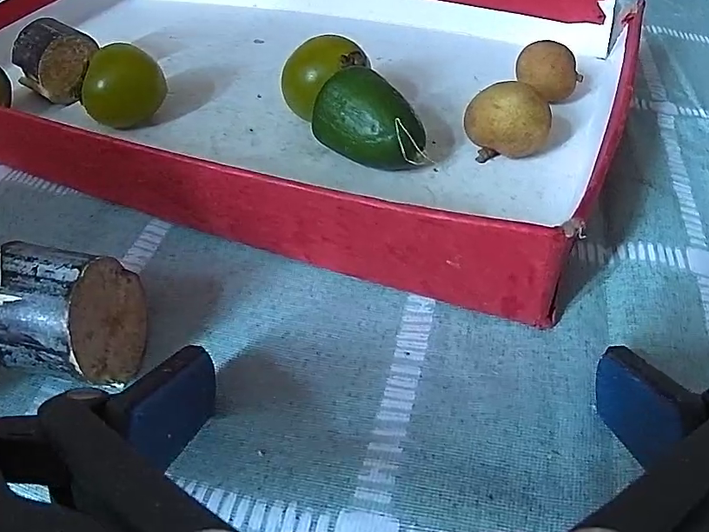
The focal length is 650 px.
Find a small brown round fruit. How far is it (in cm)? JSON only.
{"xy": [545, 66], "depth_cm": 25.3}
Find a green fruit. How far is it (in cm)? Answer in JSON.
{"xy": [361, 117], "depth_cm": 21.4}
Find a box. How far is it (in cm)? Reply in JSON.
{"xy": [463, 230], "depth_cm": 15.5}
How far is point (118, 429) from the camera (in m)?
0.090
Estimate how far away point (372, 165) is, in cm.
22.2
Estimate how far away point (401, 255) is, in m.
0.169
